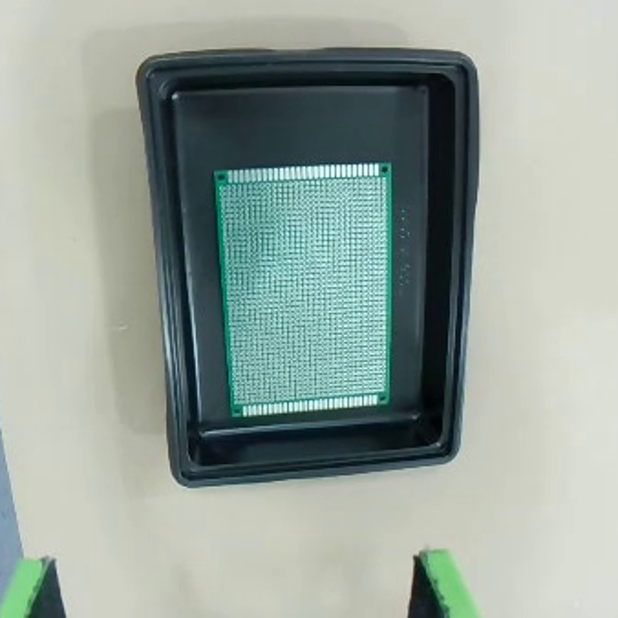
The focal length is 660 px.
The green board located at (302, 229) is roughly 8 centimeters across.
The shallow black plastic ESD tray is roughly 13 centimeters across.
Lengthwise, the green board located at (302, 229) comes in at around 12 centimeters.
